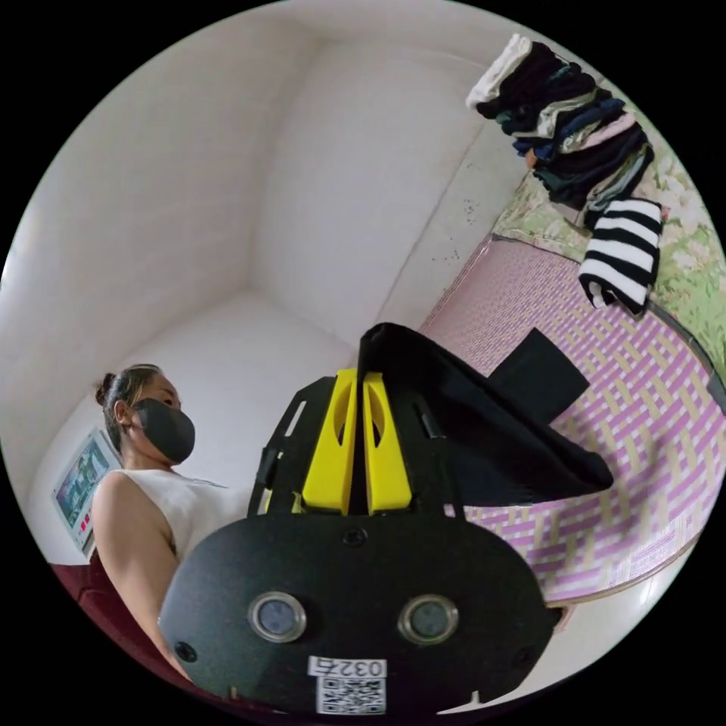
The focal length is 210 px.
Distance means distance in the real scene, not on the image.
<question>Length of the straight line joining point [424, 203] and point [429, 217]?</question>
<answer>0.13 meters.</answer>
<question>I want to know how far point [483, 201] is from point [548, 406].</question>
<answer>1.70 meters.</answer>
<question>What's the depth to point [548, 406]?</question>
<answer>0.40 meters.</answer>
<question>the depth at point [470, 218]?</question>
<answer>1.33 meters.</answer>
